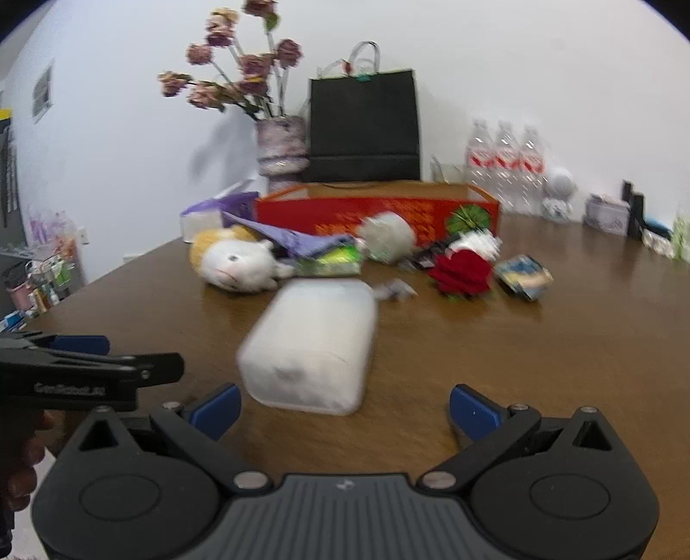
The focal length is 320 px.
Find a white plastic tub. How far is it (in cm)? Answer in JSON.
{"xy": [308, 345], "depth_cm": 15.9}
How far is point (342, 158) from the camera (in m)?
0.676
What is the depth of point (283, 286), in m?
0.328
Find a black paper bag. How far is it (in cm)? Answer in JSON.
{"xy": [364, 125], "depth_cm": 63.0}
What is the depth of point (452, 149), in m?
0.692
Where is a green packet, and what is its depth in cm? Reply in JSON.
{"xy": [334, 261], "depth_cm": 33.0}
